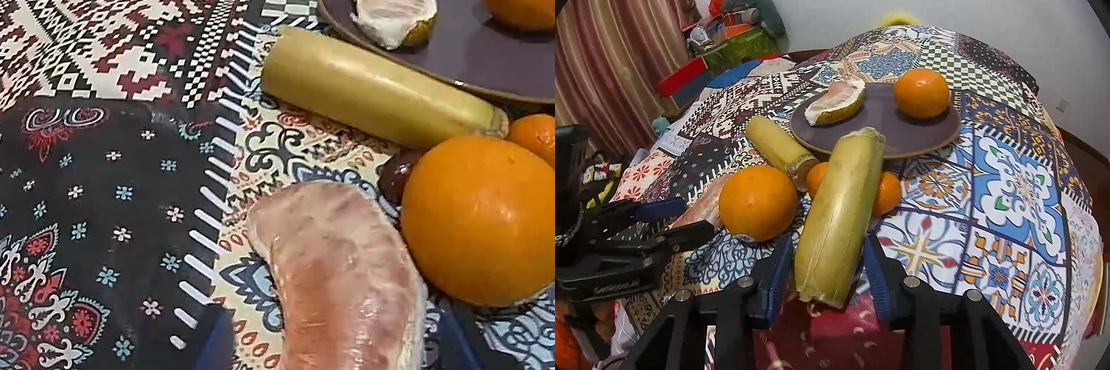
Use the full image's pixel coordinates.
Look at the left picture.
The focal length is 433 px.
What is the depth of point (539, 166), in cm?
13.6
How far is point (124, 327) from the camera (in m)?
0.113
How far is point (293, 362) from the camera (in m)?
0.108
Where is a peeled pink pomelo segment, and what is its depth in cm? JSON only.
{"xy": [339, 321], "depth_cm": 11.2}
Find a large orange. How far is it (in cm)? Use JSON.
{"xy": [490, 219], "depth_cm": 12.1}
